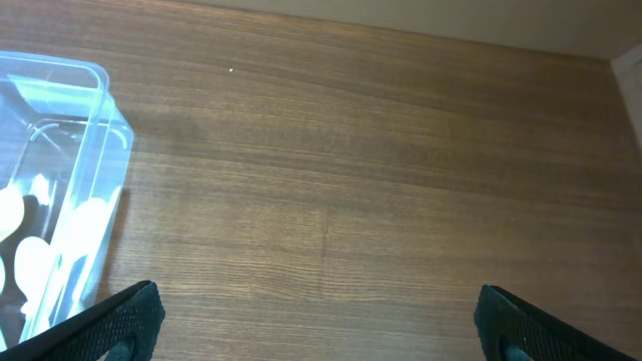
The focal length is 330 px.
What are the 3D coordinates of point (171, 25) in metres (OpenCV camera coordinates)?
(-0.199, -0.209, 0.437)

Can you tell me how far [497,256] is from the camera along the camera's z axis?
15.60 inches

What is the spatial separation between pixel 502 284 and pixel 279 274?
26.5 centimetres

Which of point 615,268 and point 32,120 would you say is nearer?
point 32,120

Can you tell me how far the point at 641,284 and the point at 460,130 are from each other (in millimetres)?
297

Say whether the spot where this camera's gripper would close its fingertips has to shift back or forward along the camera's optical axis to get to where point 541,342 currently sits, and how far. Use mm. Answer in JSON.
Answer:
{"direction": "back", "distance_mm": 26}

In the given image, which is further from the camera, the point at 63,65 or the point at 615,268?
the point at 615,268

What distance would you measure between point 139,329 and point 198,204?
0.292 metres

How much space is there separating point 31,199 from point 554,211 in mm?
621

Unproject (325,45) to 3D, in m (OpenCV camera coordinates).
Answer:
(0.011, -0.192, 0.466)

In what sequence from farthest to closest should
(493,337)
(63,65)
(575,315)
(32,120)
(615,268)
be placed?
(615,268) → (575,315) → (32,120) → (63,65) → (493,337)

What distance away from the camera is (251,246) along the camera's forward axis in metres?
0.356

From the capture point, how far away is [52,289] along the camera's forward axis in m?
0.308

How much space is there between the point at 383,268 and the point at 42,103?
16.16 inches

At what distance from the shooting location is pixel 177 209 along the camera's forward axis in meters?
0.357

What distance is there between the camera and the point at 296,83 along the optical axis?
1.431ft

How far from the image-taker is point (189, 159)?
0.378 m

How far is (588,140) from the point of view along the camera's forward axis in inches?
18.98

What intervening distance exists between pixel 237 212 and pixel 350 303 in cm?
16.0

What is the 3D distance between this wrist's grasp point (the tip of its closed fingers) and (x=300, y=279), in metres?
0.268

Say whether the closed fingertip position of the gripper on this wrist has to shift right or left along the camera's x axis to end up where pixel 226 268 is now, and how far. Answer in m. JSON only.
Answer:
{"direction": "left", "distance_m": 0.097}

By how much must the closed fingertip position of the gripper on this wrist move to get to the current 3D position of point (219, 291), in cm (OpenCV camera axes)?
(-10.2, 8.1, 24.0)

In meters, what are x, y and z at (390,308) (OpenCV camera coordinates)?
(0.080, 0.141, 0.356)

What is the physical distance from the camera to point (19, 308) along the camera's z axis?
301 millimetres

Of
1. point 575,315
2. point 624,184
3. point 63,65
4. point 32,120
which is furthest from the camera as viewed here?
point 624,184

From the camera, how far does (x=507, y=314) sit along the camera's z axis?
0.080 m

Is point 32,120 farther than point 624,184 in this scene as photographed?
No
